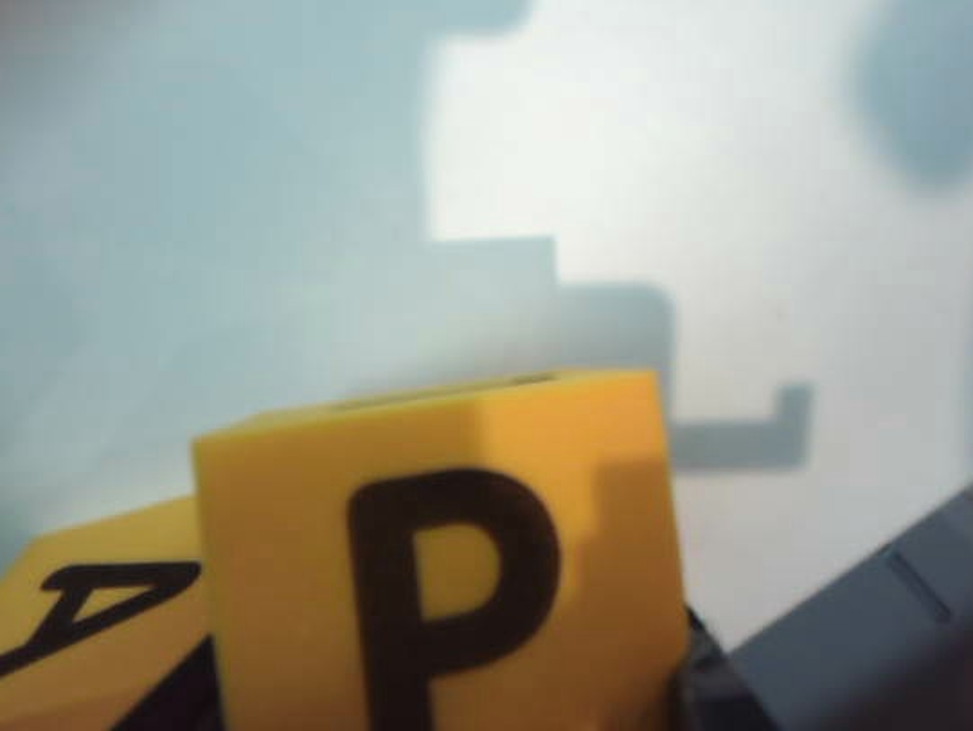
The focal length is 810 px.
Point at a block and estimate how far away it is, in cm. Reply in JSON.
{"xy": [434, 559], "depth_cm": 8.6}
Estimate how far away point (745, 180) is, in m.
0.143
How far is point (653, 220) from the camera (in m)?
0.144
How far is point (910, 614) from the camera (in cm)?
44.6
